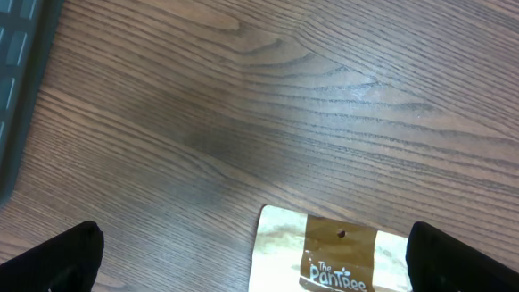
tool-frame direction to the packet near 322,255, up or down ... Down
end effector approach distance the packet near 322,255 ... 13.1 centimetres
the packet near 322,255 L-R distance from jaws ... Right by 7.0 centimetres
